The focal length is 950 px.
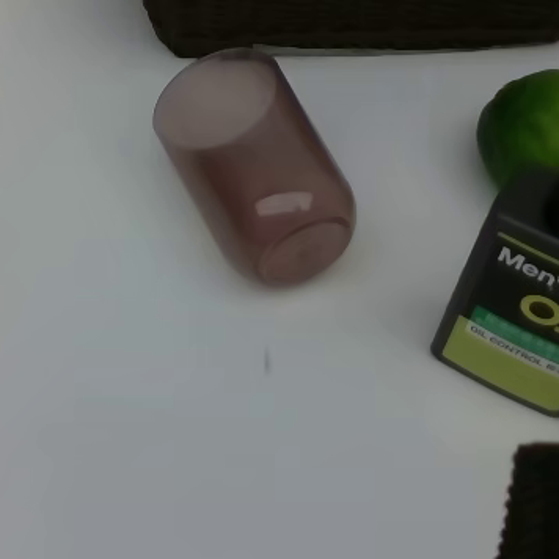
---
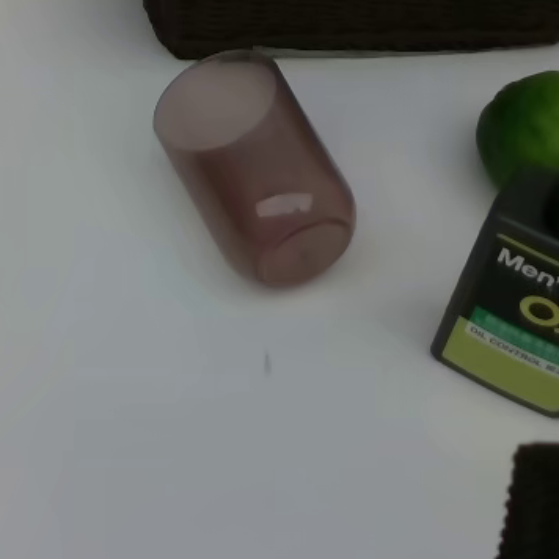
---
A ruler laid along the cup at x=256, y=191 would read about 4 in.
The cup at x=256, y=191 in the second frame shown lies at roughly 16 in from the camera.
